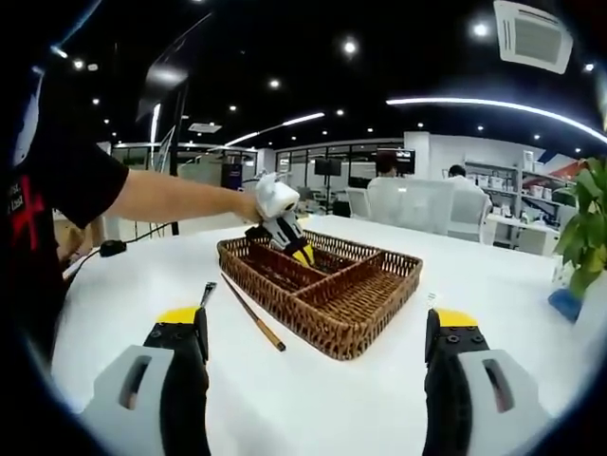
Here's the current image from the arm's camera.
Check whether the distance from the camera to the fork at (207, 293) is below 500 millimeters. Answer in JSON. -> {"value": true}
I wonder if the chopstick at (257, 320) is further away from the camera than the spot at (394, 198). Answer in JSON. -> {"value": false}
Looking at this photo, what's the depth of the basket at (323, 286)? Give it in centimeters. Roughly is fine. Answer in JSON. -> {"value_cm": 27}
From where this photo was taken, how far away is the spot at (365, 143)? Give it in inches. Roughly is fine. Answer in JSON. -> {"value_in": 210}
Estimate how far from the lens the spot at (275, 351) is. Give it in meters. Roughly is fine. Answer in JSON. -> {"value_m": 0.20}
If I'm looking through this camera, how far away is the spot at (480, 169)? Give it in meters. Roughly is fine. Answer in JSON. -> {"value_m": 3.14}
